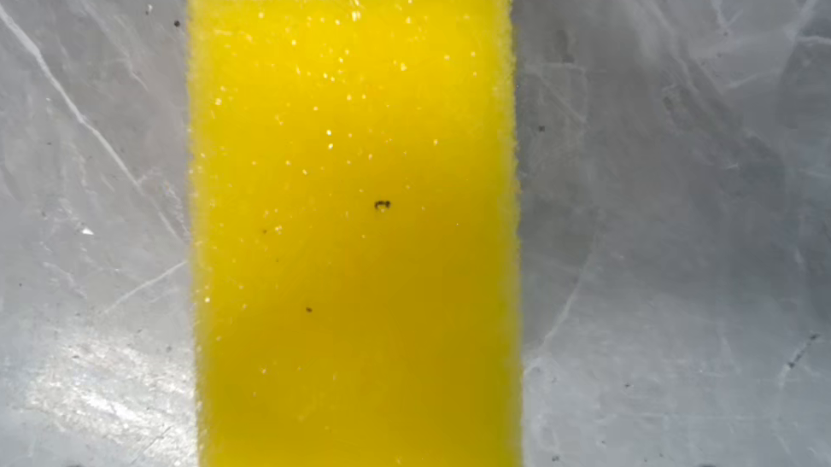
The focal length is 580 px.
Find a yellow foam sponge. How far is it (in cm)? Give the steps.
Location: (349, 71)
Endpoints: (193, 267), (517, 260)
Size in the image = sqrt((517 - 193)^2 + (267 - 260)^2) = 324 px
Real size: about 6.9 cm
Depth = focal length * real size / size in the image = 580 * 6.9 / 324 = 12.4 cm
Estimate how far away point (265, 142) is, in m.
0.12
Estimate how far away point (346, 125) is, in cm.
12.1
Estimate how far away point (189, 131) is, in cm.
18.8
